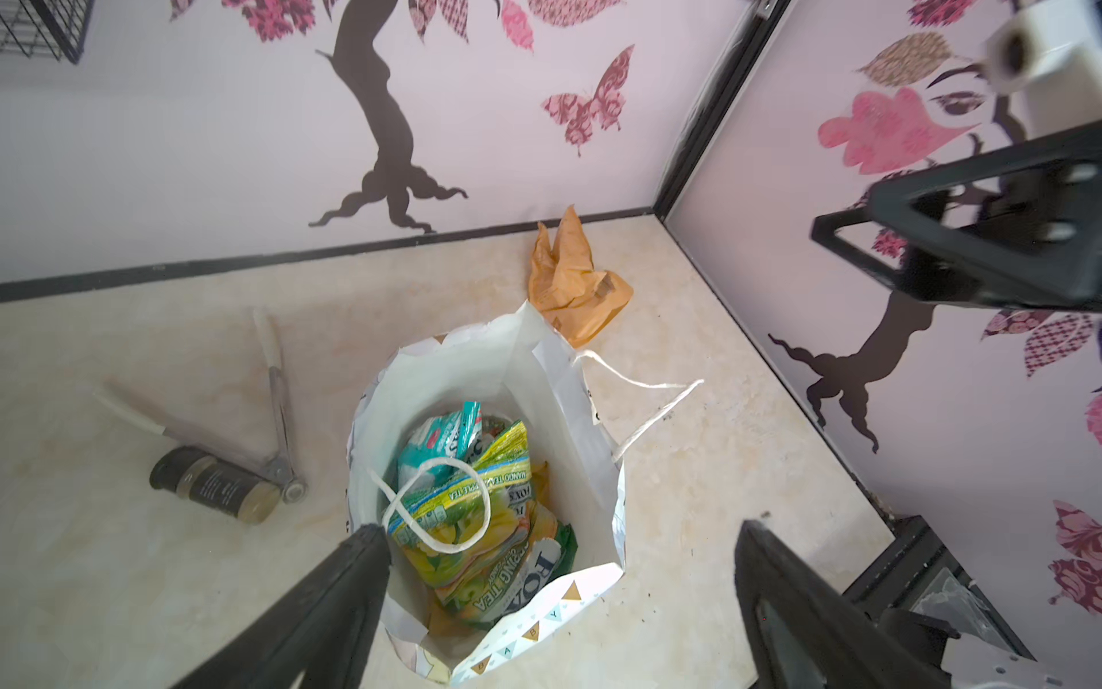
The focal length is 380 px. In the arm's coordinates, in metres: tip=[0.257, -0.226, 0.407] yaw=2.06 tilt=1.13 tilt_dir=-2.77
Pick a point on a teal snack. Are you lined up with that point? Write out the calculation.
Teal snack: pixel (445, 436)
Going straight down, the gripper lands at: (469, 617)
Gap right in the image ≈ -0.041 m
Gap up in the image ≈ 0.130 m
Image right, in the arm's axes = (cos(yaw), sin(yaw)) = (cos(2.06), sin(2.06)) = (-0.470, 0.883)
Image up, in the arm's axes = (-sin(yaw), cos(yaw)) = (-0.883, -0.470)
Move = gap right × image right + gap up × image up = -0.041 × (-0.470, 0.883) + 0.130 × (-0.883, -0.470) = (-0.096, -0.097) m
New position = tip + move = (0.257, -0.226) + (-0.096, -0.097) = (0.161, -0.323) m
Length of the move = √((-0.096)² + (-0.097)²) = 0.136 m
Lined up (within 0.02 m)? 0.136 ≥ 0.02, so no
